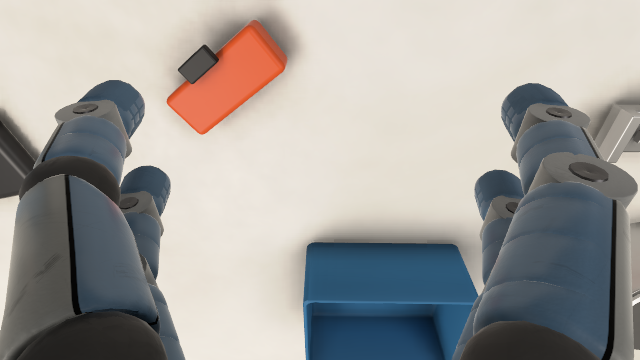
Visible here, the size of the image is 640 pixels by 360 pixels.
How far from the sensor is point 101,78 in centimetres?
35.4

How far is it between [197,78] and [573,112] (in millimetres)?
288

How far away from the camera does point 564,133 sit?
0.087m

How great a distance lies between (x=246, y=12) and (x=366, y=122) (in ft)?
0.542

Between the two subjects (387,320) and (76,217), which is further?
(387,320)

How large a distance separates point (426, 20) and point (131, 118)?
0.291 metres

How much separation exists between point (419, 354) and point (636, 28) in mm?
490

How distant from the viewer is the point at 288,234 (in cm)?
48.2

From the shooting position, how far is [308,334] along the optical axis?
464 millimetres

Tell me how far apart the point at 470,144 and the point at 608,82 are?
144 millimetres

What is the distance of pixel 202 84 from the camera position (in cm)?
32.0

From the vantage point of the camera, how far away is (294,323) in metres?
0.613

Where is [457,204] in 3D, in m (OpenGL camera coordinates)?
(0.182, -0.032, -0.446)

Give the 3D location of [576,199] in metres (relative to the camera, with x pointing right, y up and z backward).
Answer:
(0.049, -0.004, -0.064)

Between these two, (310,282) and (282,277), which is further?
(282,277)

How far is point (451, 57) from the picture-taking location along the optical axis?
1.102ft

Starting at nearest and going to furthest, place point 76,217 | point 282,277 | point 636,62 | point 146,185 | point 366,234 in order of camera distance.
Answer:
point 76,217 < point 146,185 < point 636,62 < point 366,234 < point 282,277

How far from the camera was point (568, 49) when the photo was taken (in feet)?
1.082

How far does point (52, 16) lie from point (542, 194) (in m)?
0.422

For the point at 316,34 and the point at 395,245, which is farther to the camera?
the point at 395,245

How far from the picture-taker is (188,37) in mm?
329

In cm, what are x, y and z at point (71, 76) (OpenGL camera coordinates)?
(-26.1, 10.9, -35.3)

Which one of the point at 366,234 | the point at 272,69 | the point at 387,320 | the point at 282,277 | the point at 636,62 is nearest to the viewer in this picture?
the point at 272,69
